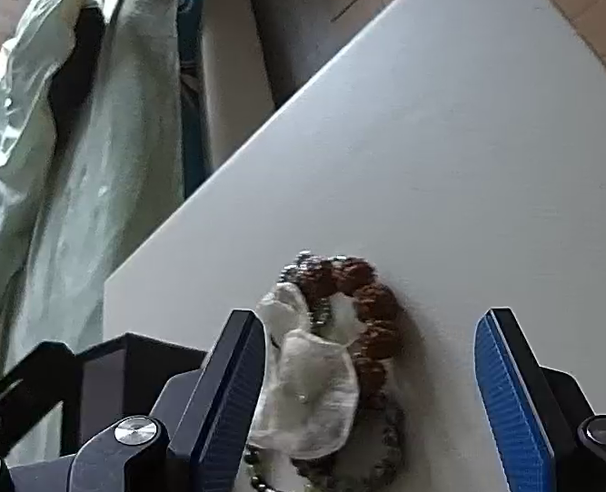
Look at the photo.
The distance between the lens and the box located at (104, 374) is 379 millimetres.
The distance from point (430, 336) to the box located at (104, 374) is 253 millimetres.
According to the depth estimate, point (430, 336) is 230 millimetres from the camera.
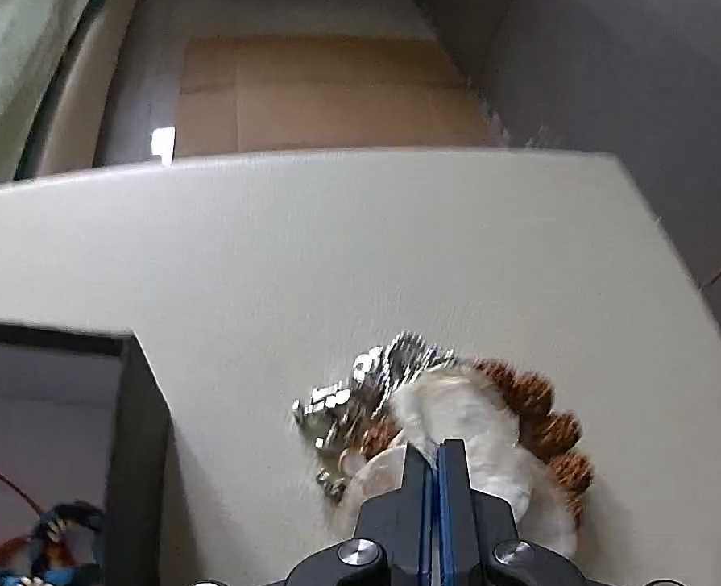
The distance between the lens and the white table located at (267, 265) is 212 millimetres.
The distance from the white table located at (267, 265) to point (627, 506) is 185 millimetres.
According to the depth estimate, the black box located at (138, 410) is 128 millimetres from the camera.
